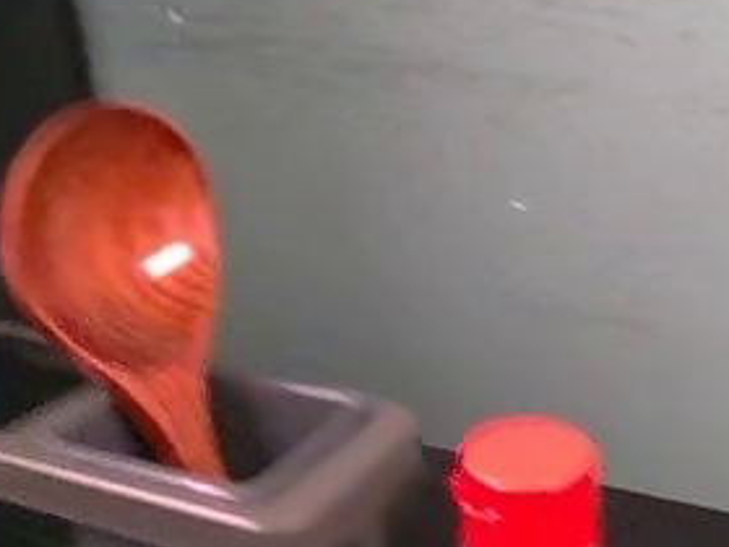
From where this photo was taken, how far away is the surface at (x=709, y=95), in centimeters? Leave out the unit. 70.5
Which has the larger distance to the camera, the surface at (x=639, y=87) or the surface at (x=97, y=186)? surface at (x=639, y=87)
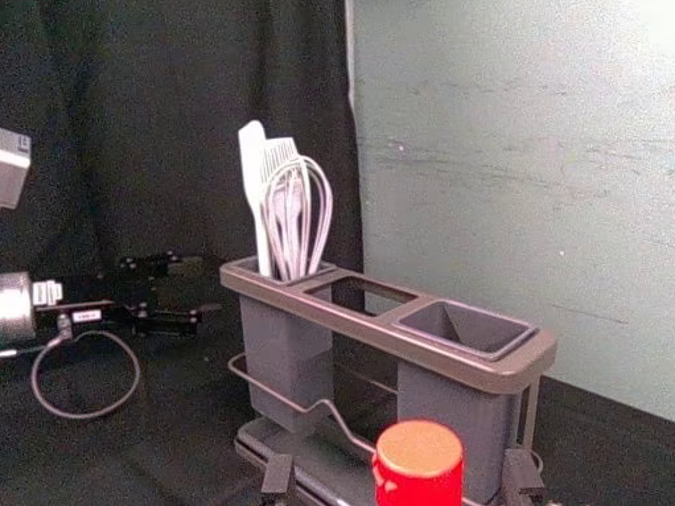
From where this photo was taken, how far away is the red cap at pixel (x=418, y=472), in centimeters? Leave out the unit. 15.6
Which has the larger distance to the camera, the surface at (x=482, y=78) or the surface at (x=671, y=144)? surface at (x=482, y=78)
